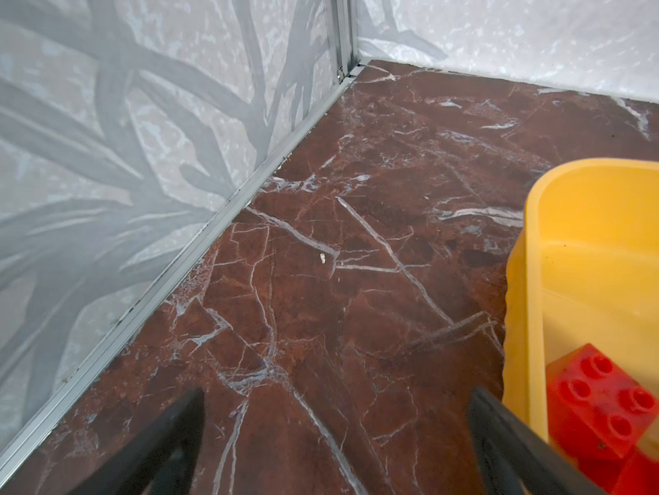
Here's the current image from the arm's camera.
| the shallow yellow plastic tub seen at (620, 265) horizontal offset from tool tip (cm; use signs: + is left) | -19.6 |
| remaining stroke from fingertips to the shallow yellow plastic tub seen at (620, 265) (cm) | 9.8 |
